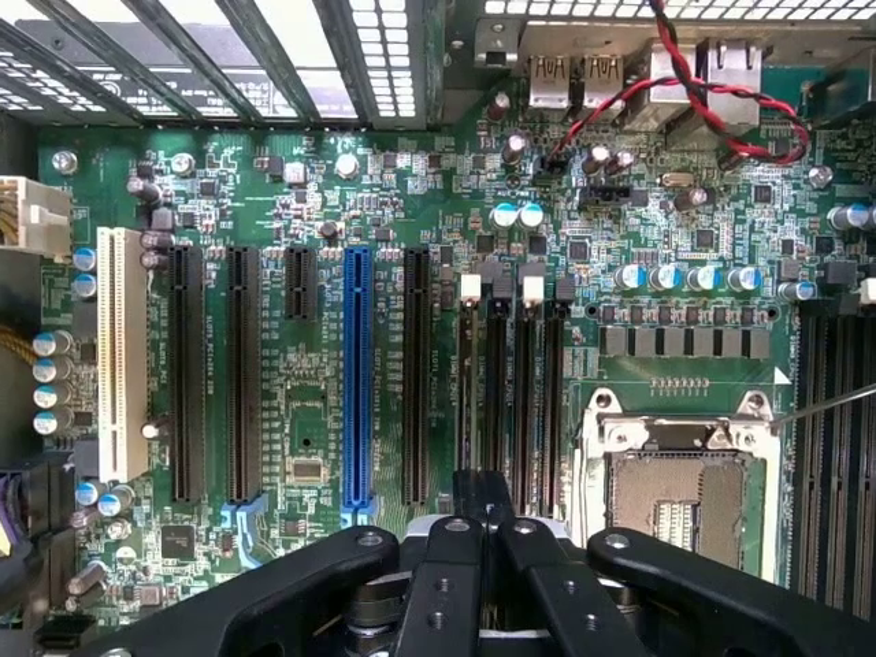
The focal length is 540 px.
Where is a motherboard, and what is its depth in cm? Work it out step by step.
Pixel: (320, 322)
Edge pixels: (70, 371), (798, 324)
Apparent size = √((798 - 70)² + (371 - 324)²) = 730 px
True size ≈ 26.6 cm
Distance = focal length · true size / apparent size = 540 · 26.6 / 730 = 19.7 cm
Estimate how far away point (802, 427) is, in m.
0.20
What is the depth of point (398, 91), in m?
0.16
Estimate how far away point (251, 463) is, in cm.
19.1
